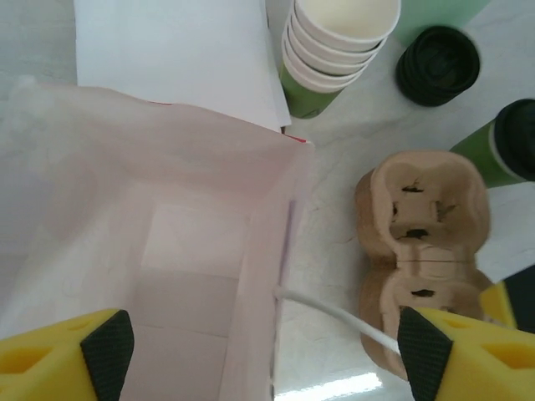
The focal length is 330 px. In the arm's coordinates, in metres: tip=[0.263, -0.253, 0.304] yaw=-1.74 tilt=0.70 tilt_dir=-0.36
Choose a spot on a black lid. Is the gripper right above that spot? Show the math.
Black lid: pixel (515, 120)
Spot straight below the gripper: (222, 291)
Gap right in the picture ≈ 0.278 m
Gap up in the picture ≈ 0.164 m
Picture right, in the arm's axes = (cos(yaw), sin(yaw)) = (cos(-1.74), sin(-1.74)) = (-0.168, -0.986)
Picture up, in the arm's axes = (-sin(yaw), cos(yaw)) = (0.986, -0.168)
Move = gap right * picture right + gap up * picture up = 0.278 * (-0.168, -0.986) + 0.164 * (0.986, -0.168) = (0.115, -0.302) m
New position = tip + move = (0.263, -0.253) + (0.115, -0.302) = (0.378, -0.555) m
Length of the move = sqrt(0.115^2 + (-0.302)^2) = 0.323 m
Lined up (within 0.02 m)? 0.323 >= 0.02, so no
